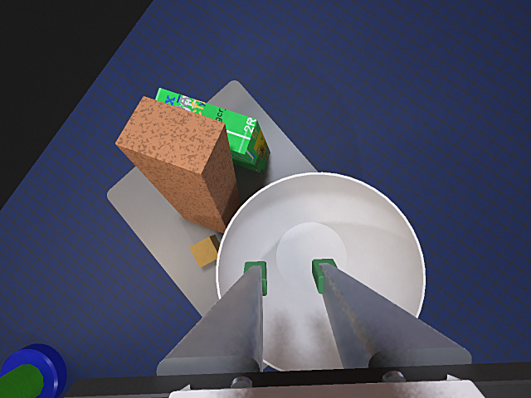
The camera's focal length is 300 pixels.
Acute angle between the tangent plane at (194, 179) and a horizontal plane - 72°
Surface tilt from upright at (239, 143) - 90°
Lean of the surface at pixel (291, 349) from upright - 19°
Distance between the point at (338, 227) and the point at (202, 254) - 18.3 centimetres
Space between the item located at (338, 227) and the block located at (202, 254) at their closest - 3.8 centimetres
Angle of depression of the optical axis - 85°
